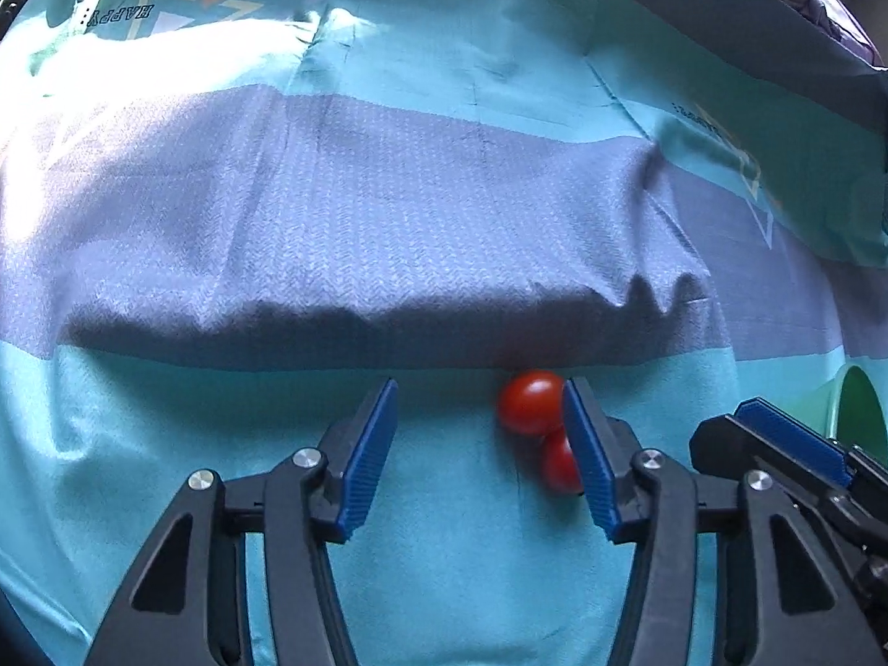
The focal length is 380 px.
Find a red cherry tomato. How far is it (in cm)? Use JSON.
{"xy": [531, 397], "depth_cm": 13.4}
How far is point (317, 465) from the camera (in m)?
0.07
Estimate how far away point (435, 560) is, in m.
0.12
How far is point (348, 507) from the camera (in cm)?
6.6
